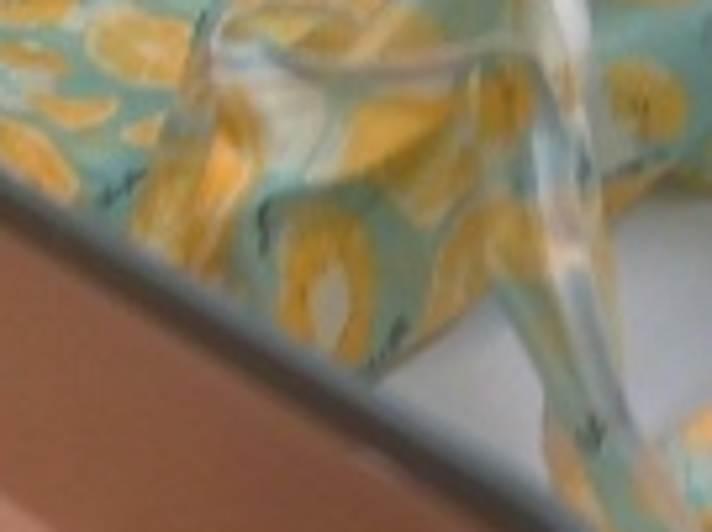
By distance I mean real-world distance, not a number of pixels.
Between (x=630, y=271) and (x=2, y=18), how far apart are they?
24.2cm

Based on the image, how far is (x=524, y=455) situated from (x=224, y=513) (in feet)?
0.346

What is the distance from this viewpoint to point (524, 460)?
29.2 cm

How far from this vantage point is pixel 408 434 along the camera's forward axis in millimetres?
175

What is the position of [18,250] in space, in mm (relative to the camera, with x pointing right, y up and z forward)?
(-64, 3, 219)

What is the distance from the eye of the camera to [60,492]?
0.250 metres

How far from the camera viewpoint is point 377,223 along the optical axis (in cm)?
29.4

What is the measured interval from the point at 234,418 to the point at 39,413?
0.201 ft

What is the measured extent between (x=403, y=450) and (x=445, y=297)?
0.486 ft

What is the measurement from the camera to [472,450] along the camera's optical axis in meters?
0.172

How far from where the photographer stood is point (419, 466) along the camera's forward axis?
0.175 m

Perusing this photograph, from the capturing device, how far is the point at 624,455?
0.792ft

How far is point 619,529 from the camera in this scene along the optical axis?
25.5 centimetres

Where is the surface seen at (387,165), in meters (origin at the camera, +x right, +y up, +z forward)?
(0.008, 0.024, 0.288)

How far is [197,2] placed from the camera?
1.509 ft

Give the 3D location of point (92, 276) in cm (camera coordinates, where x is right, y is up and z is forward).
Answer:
(-4.7, -0.2, 20.8)
